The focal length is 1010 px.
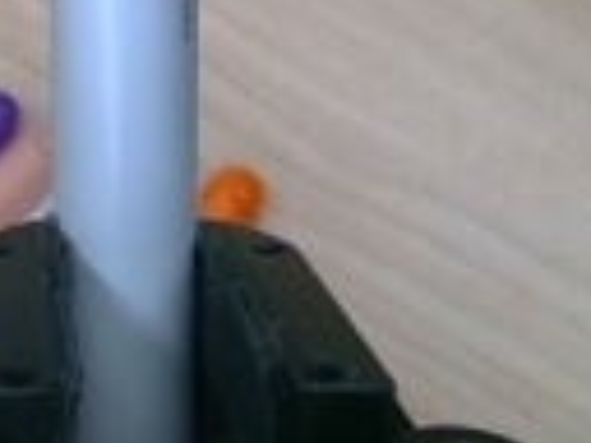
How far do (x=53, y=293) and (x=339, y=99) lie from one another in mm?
199

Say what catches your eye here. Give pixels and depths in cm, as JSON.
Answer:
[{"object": "red marker", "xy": [126, 163], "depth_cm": 10.3}]

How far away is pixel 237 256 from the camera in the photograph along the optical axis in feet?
0.34

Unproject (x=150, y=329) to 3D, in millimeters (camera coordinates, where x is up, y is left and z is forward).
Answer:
(-11, 15, 104)

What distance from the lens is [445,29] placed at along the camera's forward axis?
29.4cm

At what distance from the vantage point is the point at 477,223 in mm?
280

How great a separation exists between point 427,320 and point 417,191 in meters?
0.03

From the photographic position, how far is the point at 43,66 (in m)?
0.27

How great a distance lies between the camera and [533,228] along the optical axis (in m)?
0.28

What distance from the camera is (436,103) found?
0.943 ft

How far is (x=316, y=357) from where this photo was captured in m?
0.08

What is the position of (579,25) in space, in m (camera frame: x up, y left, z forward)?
(0.053, -0.074, 0.300)

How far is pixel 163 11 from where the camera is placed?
0.10m

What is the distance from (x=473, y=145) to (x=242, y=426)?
20.9 cm
